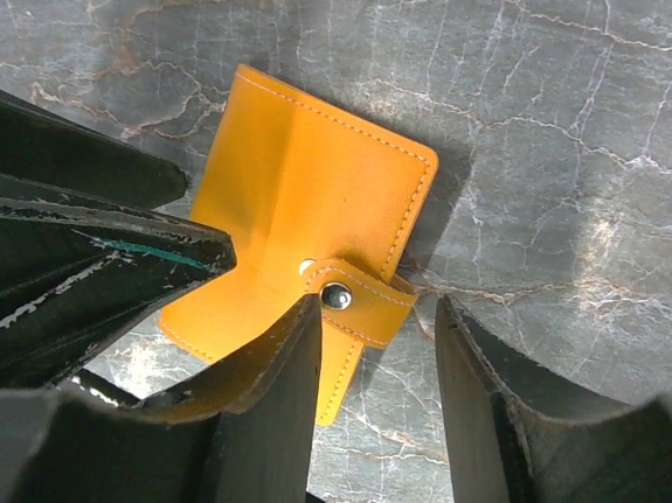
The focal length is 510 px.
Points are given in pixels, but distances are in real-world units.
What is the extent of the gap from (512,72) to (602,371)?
0.098 metres

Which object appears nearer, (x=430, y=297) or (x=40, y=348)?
(x=40, y=348)

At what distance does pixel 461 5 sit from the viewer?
0.151 metres

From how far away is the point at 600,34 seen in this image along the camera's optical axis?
0.454 feet

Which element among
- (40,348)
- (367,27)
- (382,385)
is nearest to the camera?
(40,348)

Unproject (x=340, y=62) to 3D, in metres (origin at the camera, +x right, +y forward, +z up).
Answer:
(0.002, 0.169, 0.063)

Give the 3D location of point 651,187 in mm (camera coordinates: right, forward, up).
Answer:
(93, 140, 19)

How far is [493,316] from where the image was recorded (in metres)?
0.164

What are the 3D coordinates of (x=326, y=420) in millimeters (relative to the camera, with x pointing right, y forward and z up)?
(-3, 182, -61)

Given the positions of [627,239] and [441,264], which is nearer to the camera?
[627,239]

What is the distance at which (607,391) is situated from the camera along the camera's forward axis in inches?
6.09

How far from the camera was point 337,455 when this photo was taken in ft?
0.645

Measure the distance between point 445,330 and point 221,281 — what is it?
95mm

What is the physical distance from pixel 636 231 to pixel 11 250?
16.6cm

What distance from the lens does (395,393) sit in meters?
0.183

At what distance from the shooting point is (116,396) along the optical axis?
0.770 feet

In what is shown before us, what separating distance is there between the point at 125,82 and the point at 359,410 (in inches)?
6.09

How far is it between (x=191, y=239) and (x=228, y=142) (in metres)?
0.043

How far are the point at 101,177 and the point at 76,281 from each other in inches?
2.20

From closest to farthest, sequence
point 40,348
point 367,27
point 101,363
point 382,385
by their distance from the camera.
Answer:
point 40,348, point 367,27, point 382,385, point 101,363

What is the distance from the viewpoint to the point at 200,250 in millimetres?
151

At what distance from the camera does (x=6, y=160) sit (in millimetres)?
161

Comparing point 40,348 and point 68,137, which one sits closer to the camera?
point 40,348
